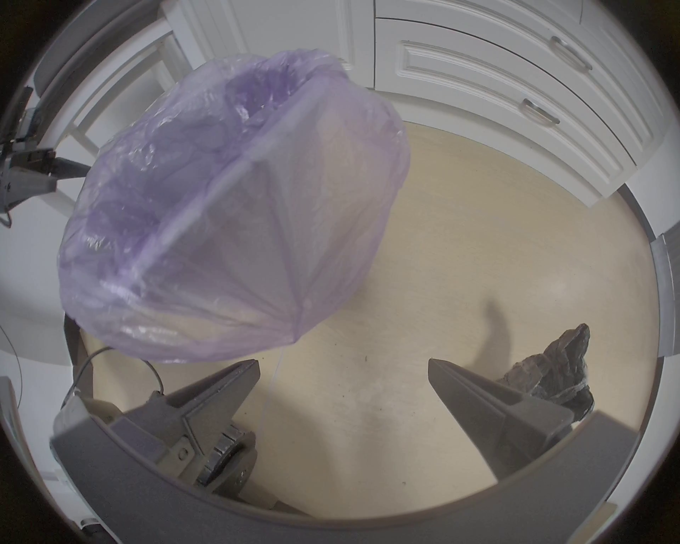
depth from camera for the surface at (269,383)
Measure in cm. Leave out the unit. -> 24.3
What margin of depth does the surface at (492,197) have over the surface at (289,381) (cm)? Leave out the unit. -> 6.3
Find the distance between the surface at (289,381) and the surface at (481,367). Measure in cm. Leave out the unit. -> 29.3
